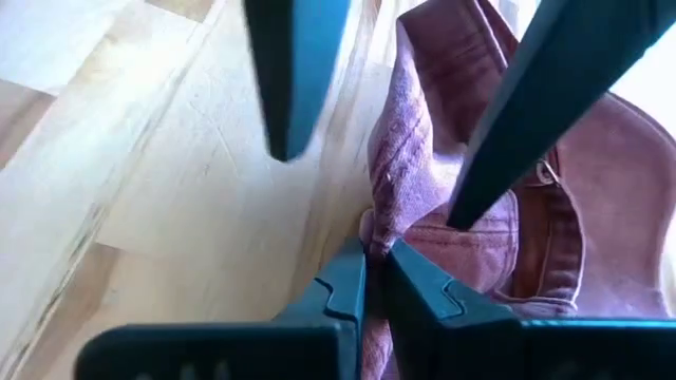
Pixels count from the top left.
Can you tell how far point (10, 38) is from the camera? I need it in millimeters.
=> 167 millimeters
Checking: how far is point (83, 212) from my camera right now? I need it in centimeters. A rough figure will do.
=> 15 centimeters
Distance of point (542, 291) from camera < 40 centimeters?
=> Yes
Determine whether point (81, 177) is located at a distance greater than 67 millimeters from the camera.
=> Yes
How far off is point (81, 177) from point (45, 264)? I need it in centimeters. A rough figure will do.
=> 4 centimeters
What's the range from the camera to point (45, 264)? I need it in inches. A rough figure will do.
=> 5 inches
